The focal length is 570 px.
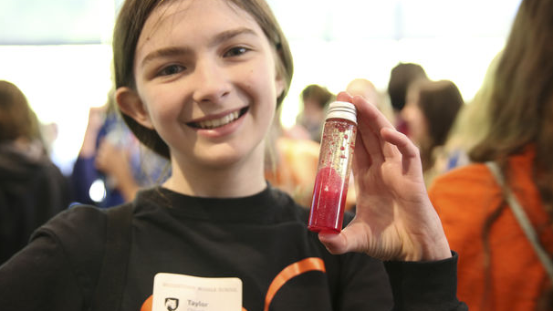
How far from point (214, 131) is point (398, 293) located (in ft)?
1.36

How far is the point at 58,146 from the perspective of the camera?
590 centimetres

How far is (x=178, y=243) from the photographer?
105cm

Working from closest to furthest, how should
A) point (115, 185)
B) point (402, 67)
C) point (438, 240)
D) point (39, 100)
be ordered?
point (438, 240) < point (115, 185) < point (402, 67) < point (39, 100)

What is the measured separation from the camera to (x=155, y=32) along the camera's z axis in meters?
1.05

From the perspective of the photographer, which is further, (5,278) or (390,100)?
(390,100)

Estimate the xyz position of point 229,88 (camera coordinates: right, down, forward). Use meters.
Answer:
(-0.08, -0.12, 1.01)

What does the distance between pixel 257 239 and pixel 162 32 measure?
0.41 meters

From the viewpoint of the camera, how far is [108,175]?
110 inches

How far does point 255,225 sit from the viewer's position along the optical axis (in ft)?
3.57

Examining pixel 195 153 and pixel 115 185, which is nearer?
pixel 195 153

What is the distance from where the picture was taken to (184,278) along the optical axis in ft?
3.29

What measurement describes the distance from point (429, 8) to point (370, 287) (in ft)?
18.8

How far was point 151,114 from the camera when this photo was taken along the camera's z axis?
107 centimetres

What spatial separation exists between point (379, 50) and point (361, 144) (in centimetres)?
564

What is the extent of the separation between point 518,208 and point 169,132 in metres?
0.68

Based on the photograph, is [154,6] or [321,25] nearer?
[154,6]

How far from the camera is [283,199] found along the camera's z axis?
3.81ft

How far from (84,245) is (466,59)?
18.9ft

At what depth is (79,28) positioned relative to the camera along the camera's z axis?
250 inches

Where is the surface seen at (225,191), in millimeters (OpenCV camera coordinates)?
(-97, 69, 1102)

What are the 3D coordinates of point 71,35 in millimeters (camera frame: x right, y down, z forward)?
(-2246, -1319, 6327)

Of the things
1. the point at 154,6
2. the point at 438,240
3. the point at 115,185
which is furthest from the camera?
the point at 115,185
